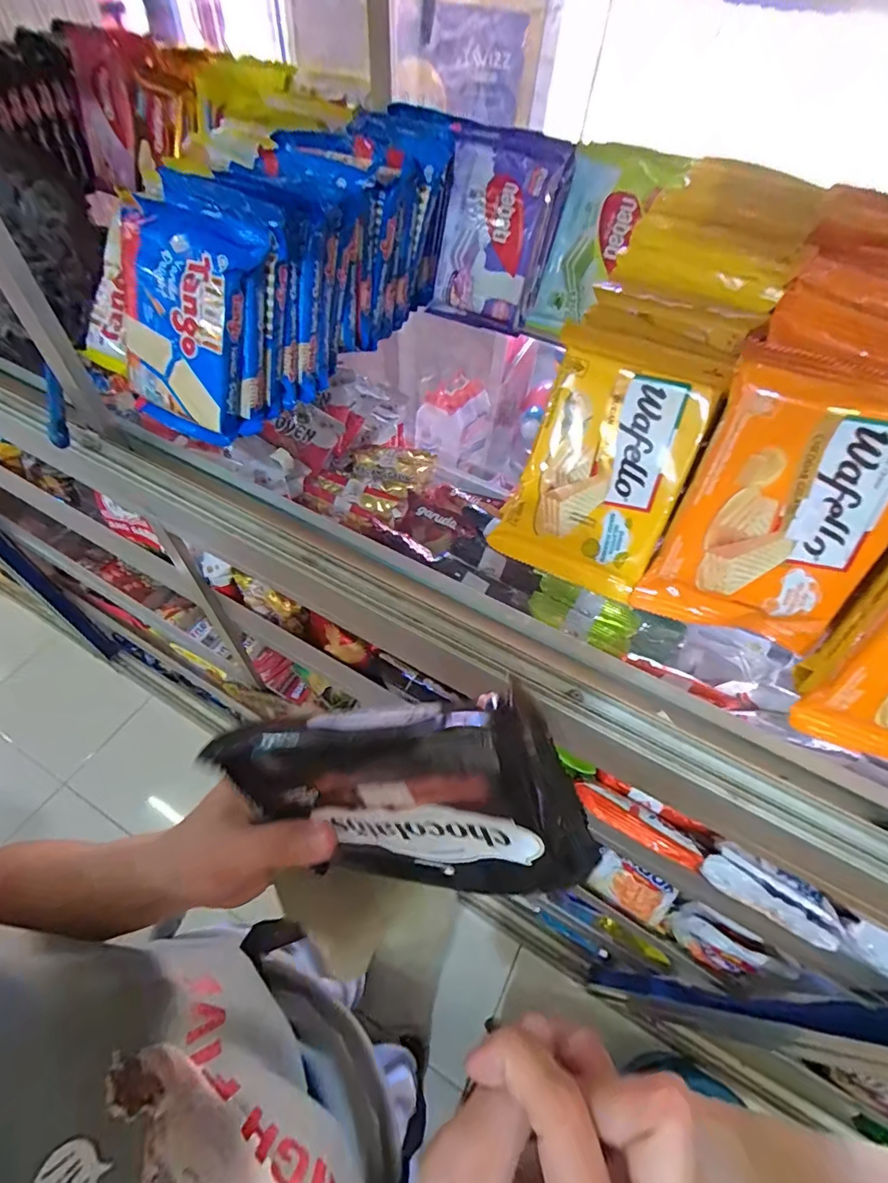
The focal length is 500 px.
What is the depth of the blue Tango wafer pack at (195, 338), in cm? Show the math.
Endpoints: (203, 213), (171, 426)
Real size ~ 15.0 cm
Apparent size = sqrt((203 - 171)**2 + (426 - 213)**2) = 215 px
Distance = focal length * real size / apparent size = 500 * 15.0 / 215 = 34.9 cm
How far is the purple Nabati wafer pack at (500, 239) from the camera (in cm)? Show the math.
Endpoints: (518, 129), (488, 327)
Real size ~ 18.3 cm
Apparent size = sqrt((518 - 488)**2 + (327 - 129)**2) = 200 px
Distance = focal length * real size / apparent size = 500 * 18.3 / 200 = 45.8 cm
